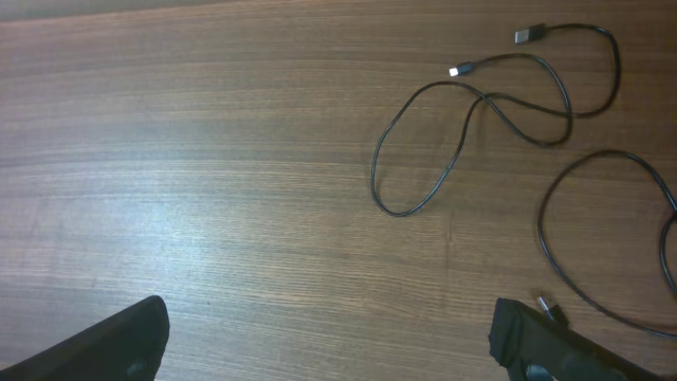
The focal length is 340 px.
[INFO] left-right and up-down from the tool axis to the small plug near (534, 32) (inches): 8.6 to the right and 2.9 up
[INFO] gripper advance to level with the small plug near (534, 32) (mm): 346
